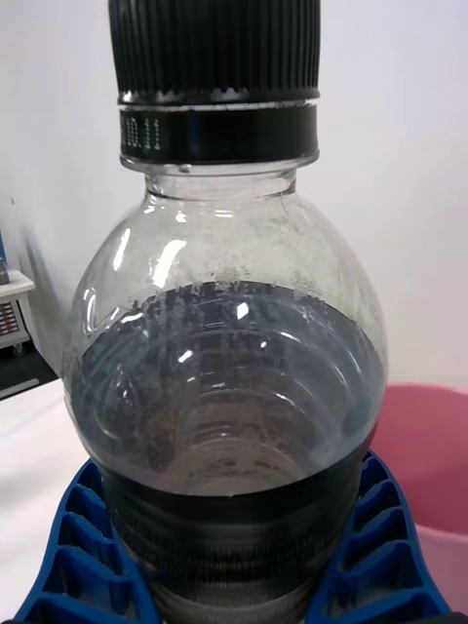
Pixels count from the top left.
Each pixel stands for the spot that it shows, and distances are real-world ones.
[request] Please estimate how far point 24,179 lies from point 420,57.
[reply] Approximately 1584 mm
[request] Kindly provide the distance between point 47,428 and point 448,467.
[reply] Approximately 687 mm
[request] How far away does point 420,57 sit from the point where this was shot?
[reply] Approximately 329 mm
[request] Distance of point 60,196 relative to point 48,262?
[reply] Approximately 518 mm
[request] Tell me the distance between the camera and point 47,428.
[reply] Approximately 743 mm
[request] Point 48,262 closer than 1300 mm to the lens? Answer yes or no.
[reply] No
